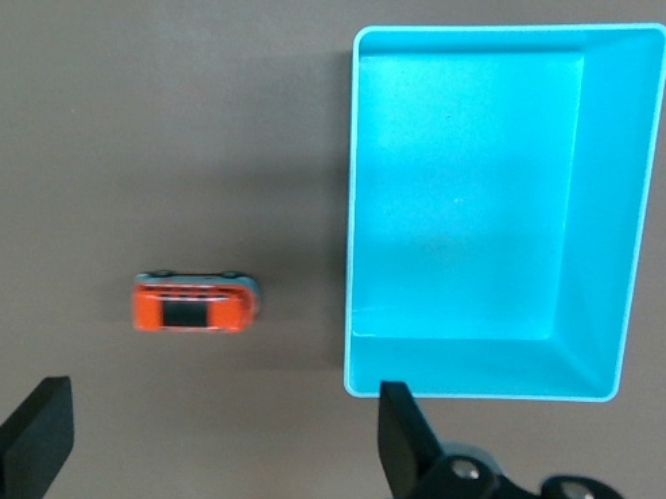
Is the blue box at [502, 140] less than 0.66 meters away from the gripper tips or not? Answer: yes
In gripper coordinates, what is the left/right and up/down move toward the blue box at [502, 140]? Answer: right by 0.249 meters, then up by 0.081 meters
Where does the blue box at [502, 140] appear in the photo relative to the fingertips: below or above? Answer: above
